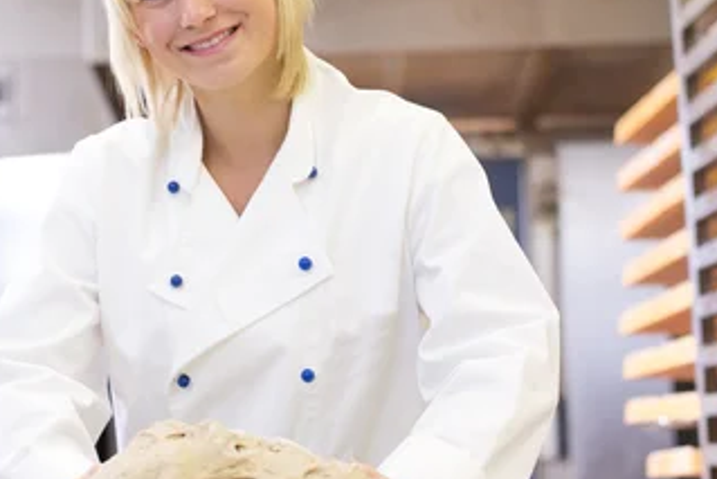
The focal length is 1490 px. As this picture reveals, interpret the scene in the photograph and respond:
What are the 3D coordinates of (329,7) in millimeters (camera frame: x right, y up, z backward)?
(-103, 816, -5226)

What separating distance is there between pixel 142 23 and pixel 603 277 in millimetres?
4328

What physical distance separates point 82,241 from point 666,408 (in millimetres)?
2472

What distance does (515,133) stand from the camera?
6.26 meters

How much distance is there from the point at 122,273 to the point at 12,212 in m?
4.17

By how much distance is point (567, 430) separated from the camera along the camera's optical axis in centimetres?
597

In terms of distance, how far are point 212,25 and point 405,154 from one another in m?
0.30

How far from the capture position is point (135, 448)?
59.7 inches

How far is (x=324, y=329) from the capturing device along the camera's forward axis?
6.04 ft

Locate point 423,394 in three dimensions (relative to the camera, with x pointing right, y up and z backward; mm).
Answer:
(79, -189, -1831)

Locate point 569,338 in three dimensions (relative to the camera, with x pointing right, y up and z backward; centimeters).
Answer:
(83, -39, -593)

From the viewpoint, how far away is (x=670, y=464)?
406 cm

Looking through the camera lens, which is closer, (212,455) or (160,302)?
(212,455)

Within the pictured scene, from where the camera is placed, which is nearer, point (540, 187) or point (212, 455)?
point (212, 455)

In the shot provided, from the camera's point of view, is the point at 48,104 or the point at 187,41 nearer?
the point at 187,41

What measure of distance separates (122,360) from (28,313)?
136 mm

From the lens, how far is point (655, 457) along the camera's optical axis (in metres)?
4.28

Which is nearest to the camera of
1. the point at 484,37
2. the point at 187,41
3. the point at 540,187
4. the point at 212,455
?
the point at 212,455

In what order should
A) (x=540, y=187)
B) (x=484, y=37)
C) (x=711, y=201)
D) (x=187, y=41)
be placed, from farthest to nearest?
(x=540, y=187) > (x=484, y=37) > (x=711, y=201) > (x=187, y=41)

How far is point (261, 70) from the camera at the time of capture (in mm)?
1949

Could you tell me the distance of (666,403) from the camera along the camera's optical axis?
159 inches

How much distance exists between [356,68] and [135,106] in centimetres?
339

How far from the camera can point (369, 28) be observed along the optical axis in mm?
5225
